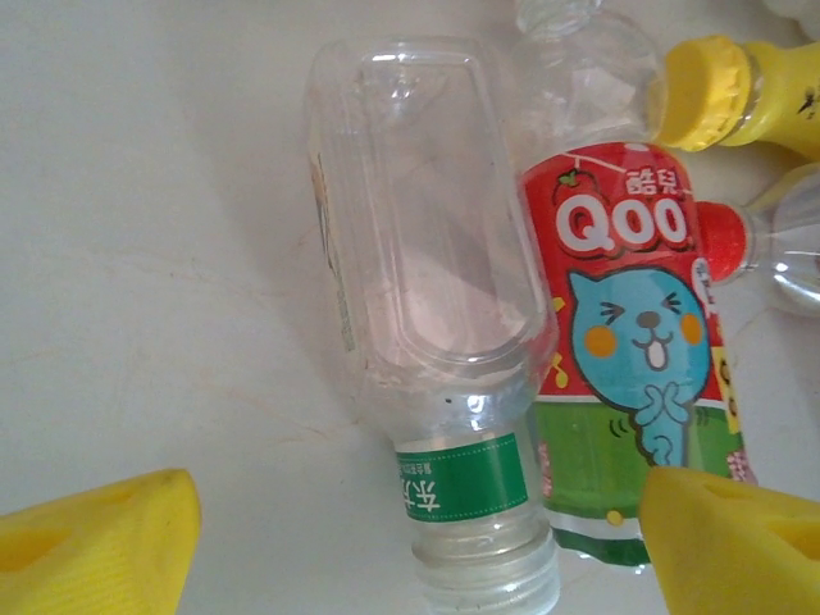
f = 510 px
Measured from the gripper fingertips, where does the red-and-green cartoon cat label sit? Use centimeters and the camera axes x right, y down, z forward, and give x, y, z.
(6.1, -1.7, 4.7)

